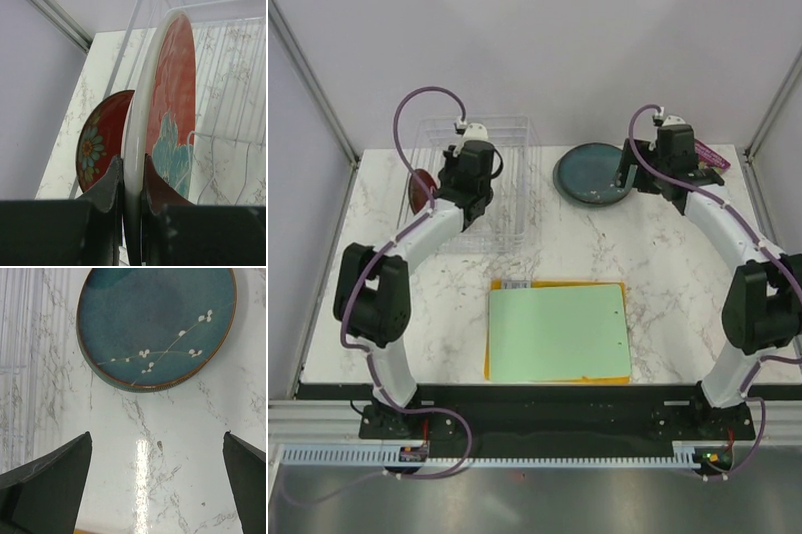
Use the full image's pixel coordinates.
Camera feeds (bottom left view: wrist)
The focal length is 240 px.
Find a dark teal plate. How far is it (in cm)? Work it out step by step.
Pixel: (157, 320)
Edges: (76, 326), (230, 326)
Size in pixels = 230 - 76 = 154 px
Real size ~ 20.7 cm
Distance from the camera = focal length * real size / size in pixels = 240 * 20.7 / 154 = 32.3 cm
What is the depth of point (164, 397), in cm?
33.5
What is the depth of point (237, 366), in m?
0.31
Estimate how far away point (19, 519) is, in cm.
7.3
